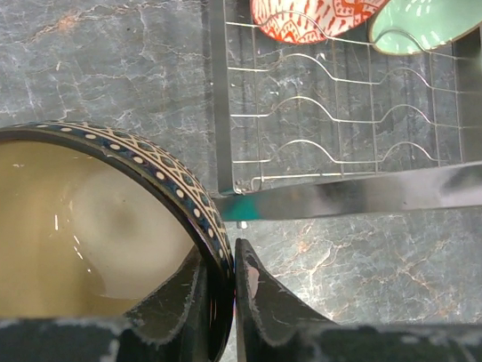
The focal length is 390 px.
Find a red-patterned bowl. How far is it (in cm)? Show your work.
Location: (295, 8)
Edges: (253, 13), (373, 13)
Size in the image = 373 − 253 = 120 px
True size ≈ 10.0 cm
Distance = focal length × true size ÷ size in the image = 390 × 10.0 ÷ 120 = 32.5 cm
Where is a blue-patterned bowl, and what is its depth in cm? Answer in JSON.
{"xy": [115, 146], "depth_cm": 11.6}
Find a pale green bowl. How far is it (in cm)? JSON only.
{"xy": [432, 12], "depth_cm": 35.9}
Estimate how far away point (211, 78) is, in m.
0.35
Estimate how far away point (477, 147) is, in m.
0.48
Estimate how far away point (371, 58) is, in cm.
42.5
